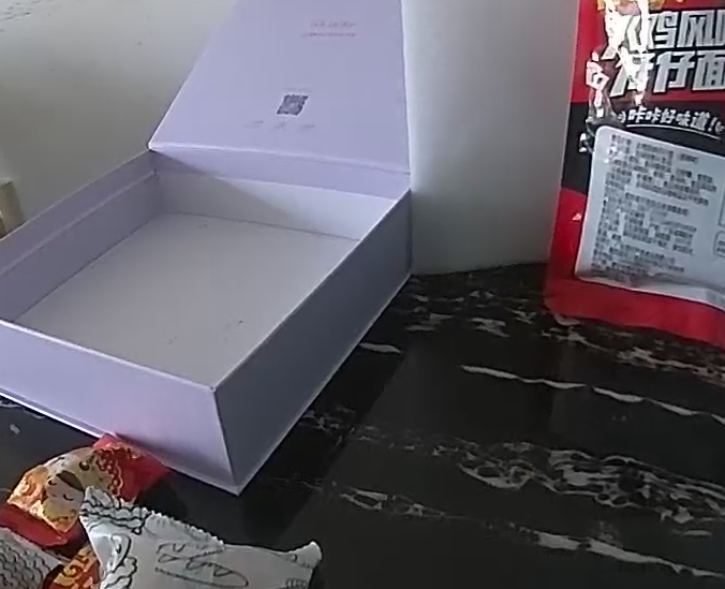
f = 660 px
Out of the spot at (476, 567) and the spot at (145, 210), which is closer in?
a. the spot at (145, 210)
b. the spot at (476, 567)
b
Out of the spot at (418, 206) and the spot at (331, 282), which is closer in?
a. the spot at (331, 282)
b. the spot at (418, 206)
a
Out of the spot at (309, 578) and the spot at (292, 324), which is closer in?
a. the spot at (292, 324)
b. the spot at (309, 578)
b
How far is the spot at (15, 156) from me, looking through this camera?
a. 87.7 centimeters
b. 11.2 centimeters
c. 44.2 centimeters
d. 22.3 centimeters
a
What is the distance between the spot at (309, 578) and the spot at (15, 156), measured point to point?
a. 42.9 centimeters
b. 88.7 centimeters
b
